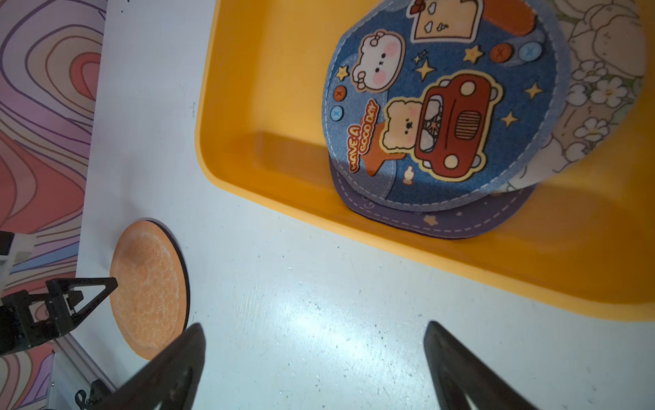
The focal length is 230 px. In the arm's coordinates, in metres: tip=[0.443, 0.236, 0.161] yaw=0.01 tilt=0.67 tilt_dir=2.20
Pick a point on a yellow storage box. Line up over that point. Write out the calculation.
Yellow storage box: at (255, 149)
Going straight down, the gripper lands at: (381, 269)
Error right in the picture ≈ -0.149 m
Error up in the picture ≈ 0.125 m
Picture right, in the arm's axes = (cos(yaw), sin(yaw)) = (cos(0.01), sin(0.01)) = (1.000, 0.010)
Picture up, in the arm's axes = (-sin(yaw), cos(yaw)) = (-0.010, 1.000)
Move = error right × picture right + error up × picture up = -0.149 × (1.000, 0.010) + 0.125 × (-0.010, 1.000) = (-0.150, 0.124) m
Target = tip + move = (0.443, 0.236) + (-0.150, 0.124) = (0.293, 0.360) m
Distance to move = √((-0.150)² + 0.124²) = 0.195 m
Lined up already (within 0.02 m)? 0.195 ≥ 0.02, so no
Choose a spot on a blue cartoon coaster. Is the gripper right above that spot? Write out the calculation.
Blue cartoon coaster: at (435, 106)
Going straight down, the gripper lands at: (381, 269)
Error right in the picture ≈ 0.049 m
Error up in the picture ≈ 0.131 m
Picture right, in the arm's axes = (cos(yaw), sin(yaw)) = (cos(0.01), sin(0.01)) = (1.000, 0.010)
Picture up, in the arm's axes = (-sin(yaw), cos(yaw)) = (-0.010, 1.000)
Move = error right × picture right + error up × picture up = 0.049 × (1.000, 0.010) + 0.131 × (-0.010, 1.000) = (0.048, 0.131) m
Target = tip + move = (0.443, 0.236) + (0.048, 0.131) = (0.491, 0.367) m
Distance to move = √(0.048² + 0.131²) = 0.140 m
Lined up (within 0.02 m)? 0.140 ≥ 0.02, so no
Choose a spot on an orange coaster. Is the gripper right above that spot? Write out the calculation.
Orange coaster: at (149, 287)
Going straight down, the gripper lands at: (381, 269)
Error right in the picture ≈ -0.374 m
Error up in the picture ≈ -0.061 m
Picture right, in the arm's axes = (cos(yaw), sin(yaw)) = (cos(0.01), sin(0.01)) = (1.000, 0.010)
Picture up, in the arm's axes = (-sin(yaw), cos(yaw)) = (-0.010, 1.000)
Move = error right × picture right + error up × picture up = -0.374 × (1.000, 0.010) + (-0.061) × (-0.010, 1.000) = (-0.373, -0.065) m
Target = tip + move = (0.443, 0.236) + (-0.373, -0.065) = (0.070, 0.171) m
Distance to move = √((-0.373)² + (-0.065)²) = 0.379 m
Lined up (within 0.02 m)? 0.379 ≥ 0.02, so no
